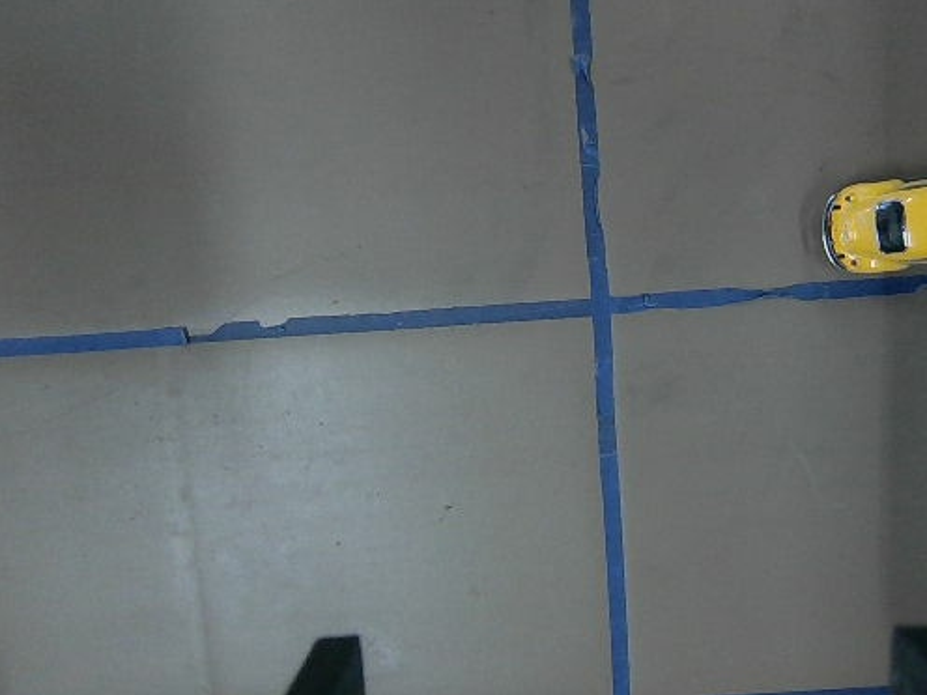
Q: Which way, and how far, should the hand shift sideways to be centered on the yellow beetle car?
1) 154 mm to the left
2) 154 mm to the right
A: 2)
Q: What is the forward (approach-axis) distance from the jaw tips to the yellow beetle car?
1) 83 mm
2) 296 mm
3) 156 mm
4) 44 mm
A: 2)
